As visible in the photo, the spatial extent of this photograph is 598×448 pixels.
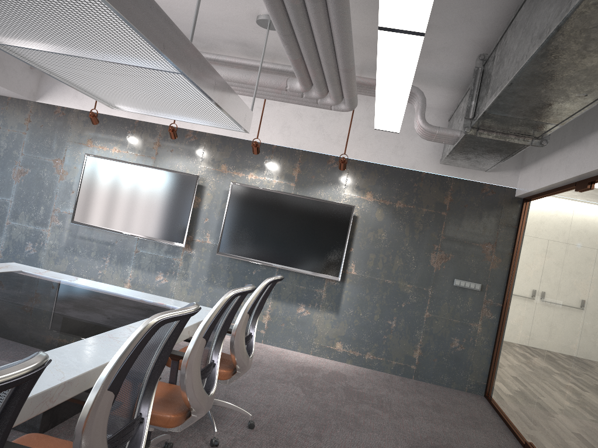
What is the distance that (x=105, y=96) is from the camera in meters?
4.48

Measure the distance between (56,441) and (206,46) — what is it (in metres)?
4.75

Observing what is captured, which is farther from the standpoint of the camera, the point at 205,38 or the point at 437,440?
the point at 205,38

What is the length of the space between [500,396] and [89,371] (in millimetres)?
4831

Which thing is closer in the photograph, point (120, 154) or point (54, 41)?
point (54, 41)

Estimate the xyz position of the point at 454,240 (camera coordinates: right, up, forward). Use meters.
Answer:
(1.91, -0.20, 6.36)

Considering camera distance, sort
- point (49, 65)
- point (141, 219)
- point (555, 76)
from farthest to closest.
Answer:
1. point (141, 219)
2. point (49, 65)
3. point (555, 76)

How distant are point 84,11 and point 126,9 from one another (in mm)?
242

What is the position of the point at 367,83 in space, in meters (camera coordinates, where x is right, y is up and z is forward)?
(0.69, 1.43, 5.28)

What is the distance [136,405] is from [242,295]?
0.99 metres

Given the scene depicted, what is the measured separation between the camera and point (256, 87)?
15.5 feet

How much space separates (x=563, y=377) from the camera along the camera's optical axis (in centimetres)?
416

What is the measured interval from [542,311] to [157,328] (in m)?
4.28

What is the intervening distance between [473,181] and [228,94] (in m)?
3.64

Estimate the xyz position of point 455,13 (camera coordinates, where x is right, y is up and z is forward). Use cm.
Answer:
(118, 159, 390)

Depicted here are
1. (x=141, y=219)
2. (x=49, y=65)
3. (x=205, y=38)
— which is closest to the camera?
(x=49, y=65)

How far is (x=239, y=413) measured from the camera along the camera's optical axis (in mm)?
4092

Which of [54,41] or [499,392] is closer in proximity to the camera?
[54,41]

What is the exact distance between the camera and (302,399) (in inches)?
186

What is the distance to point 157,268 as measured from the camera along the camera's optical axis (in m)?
6.86

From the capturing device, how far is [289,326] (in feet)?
21.6

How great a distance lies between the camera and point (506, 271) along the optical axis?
6261 mm

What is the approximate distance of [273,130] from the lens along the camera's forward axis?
6726mm
